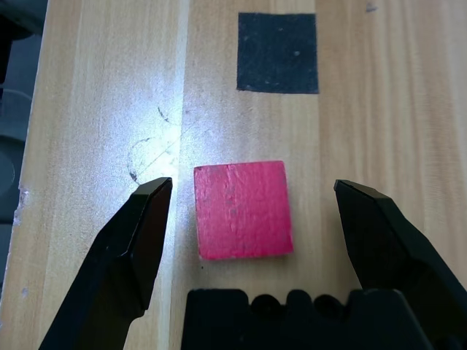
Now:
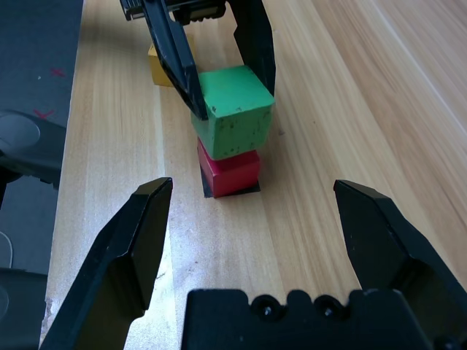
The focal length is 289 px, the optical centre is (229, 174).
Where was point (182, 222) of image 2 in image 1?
[201, 118]
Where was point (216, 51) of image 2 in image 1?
out of view
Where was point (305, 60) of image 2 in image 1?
out of view
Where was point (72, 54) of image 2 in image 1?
out of view
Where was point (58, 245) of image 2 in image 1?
[37, 122]
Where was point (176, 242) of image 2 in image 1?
[188, 145]
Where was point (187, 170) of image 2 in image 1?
[218, 45]
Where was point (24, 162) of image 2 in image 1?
[25, 10]
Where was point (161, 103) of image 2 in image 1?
out of view
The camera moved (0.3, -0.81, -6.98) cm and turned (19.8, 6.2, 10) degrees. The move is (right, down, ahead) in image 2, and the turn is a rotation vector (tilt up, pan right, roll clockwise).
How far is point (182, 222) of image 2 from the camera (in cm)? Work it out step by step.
Same point in image 1: (201, 118)
Lens distortion: small
Without the rotation = (201, 118) rotated by (-19.8, -6.2, -10) degrees = (168, 227)
Shift in x = 168 − 182 = -14 px
Pixels from centre = 168 − 229 = -61 px
Depth = (focal length × move right − pixels from centre × move ahead) / shift = (289 × 0.3 − (-61) × (-6.98)) / (-14) = (86.7 − 425.78) / (-14) = -339.08 / (-14) = 24.2 cm
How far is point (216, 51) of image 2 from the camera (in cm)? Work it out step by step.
Same point in image 1: out of view, so can't triangulate
Estimated depth ≈ 34.6 cm
